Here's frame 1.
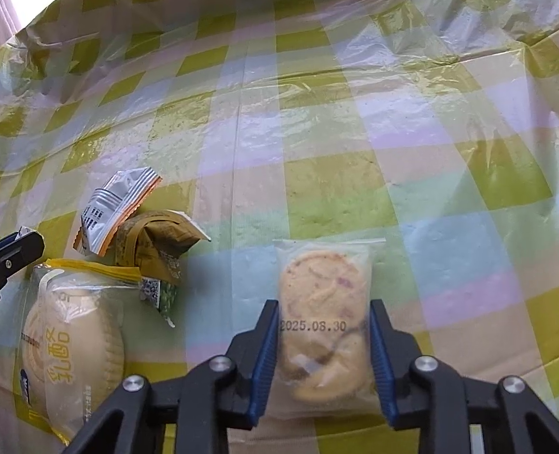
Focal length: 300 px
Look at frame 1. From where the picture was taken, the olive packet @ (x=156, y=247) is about 5.0 inches away.
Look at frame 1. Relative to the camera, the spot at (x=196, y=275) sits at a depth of 5.9 inches.
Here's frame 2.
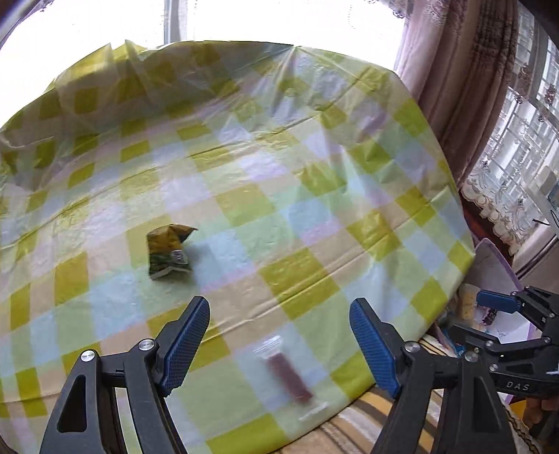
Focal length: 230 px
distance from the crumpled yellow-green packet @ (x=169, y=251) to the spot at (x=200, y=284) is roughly 1.6 inches
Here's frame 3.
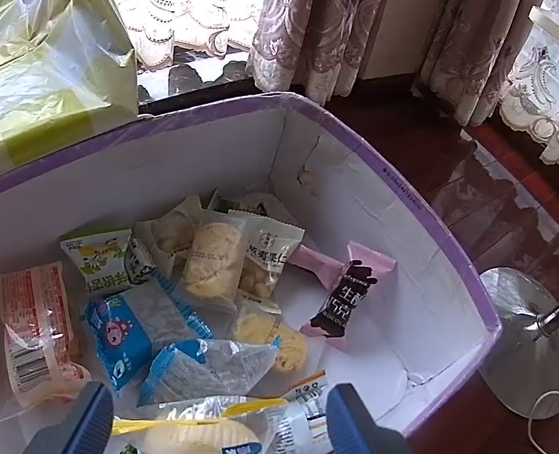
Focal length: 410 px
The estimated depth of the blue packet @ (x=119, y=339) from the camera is 9.6 inches.
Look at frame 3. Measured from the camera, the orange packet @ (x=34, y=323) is 8.9 inches away.
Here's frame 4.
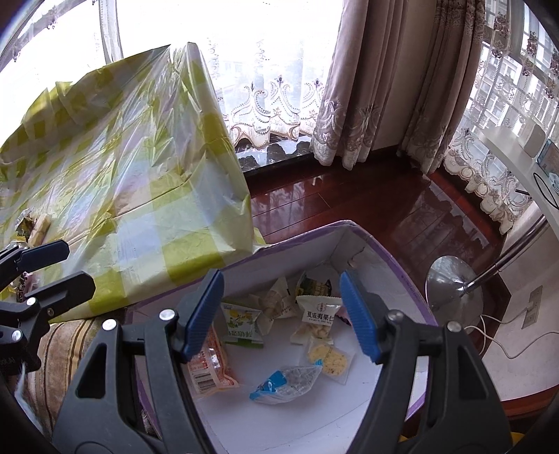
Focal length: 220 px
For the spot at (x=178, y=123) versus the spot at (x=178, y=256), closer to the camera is the spot at (x=178, y=256).
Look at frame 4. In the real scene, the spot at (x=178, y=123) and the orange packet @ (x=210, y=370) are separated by 13.1 inches, point to point.
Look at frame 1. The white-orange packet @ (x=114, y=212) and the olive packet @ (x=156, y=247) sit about 1.6 inches from each other.
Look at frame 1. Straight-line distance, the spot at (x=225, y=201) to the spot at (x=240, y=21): 12.7 inches.
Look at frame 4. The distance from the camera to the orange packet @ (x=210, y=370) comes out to 7.7 inches.
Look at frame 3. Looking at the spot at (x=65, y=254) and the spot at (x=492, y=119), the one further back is the spot at (x=492, y=119).
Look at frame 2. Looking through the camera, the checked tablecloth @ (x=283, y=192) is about 10.9 inches away.
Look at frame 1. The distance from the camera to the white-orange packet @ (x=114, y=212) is 5.6 inches.
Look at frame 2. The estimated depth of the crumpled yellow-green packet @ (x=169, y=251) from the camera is 6.8 inches.
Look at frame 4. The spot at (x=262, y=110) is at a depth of 36.9 inches.
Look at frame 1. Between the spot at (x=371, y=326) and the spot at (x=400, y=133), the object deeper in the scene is the spot at (x=400, y=133).
